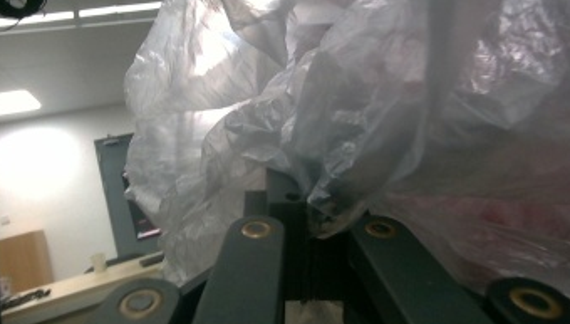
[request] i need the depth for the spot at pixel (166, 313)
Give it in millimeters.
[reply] 53
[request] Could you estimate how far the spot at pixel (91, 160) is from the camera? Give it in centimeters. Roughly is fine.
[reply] 426
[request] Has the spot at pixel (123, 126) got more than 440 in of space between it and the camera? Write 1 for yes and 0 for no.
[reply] 0
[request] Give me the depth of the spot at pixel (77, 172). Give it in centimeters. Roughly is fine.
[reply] 418
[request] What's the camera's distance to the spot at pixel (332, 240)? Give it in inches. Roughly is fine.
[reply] 3
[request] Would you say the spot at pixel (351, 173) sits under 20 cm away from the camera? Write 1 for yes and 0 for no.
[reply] 1
